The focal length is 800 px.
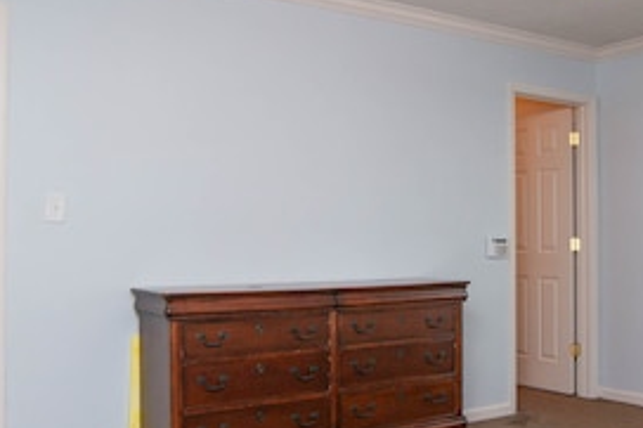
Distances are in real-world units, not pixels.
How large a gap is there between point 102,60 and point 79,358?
1.37m

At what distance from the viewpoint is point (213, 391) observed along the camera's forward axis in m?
3.52

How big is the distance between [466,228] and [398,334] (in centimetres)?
115

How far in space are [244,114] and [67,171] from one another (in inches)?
36.6

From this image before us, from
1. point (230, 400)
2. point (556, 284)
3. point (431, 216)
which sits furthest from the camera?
point (556, 284)

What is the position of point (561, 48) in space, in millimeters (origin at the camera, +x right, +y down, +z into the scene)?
(1646, -1133, 5319)

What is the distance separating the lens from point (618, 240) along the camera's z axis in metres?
5.35

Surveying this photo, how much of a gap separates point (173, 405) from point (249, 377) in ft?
1.16

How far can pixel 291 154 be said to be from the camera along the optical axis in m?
4.30

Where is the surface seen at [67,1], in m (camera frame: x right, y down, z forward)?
(-1.14, -0.97, 3.74)

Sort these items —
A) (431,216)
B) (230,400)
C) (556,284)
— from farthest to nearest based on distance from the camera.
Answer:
(556,284) → (431,216) → (230,400)

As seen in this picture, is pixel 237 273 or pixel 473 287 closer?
pixel 237 273

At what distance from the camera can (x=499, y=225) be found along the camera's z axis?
16.6 ft

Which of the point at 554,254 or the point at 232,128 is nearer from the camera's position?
the point at 232,128

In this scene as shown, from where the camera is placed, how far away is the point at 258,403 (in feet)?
11.9

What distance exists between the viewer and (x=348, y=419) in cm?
389

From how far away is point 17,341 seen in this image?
142 inches

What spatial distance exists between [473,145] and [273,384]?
2.14 m

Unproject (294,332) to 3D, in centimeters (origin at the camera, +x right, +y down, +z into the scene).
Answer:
(-12, 55, 372)

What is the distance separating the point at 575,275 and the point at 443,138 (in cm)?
157

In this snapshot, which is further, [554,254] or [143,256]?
[554,254]

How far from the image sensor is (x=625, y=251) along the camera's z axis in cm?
530

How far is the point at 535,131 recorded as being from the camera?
590cm
